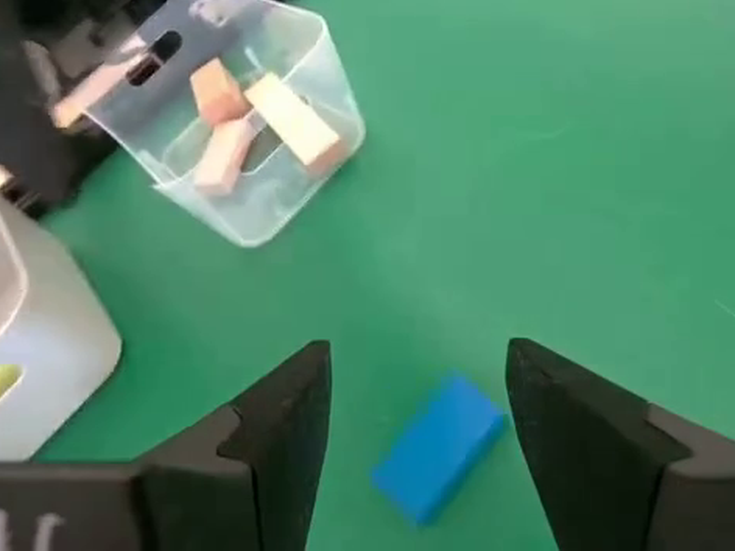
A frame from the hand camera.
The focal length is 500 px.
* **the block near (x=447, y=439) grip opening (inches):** 1.2
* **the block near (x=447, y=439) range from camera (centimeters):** 21.6
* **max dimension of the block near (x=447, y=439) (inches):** 2.3
